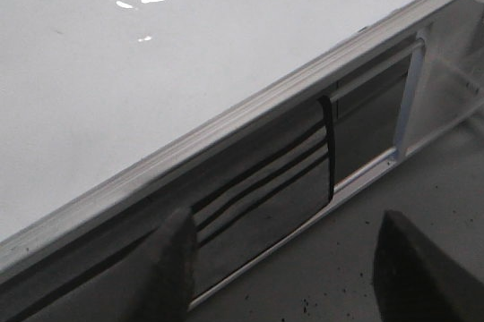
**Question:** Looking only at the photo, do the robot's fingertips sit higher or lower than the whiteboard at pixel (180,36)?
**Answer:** The robot's fingertips are lower in the photo.

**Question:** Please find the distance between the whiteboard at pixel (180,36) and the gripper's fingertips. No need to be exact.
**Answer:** The straight-line distance between the gripper tips and the whiteboard at pixel (180,36) is 0.23 meters.

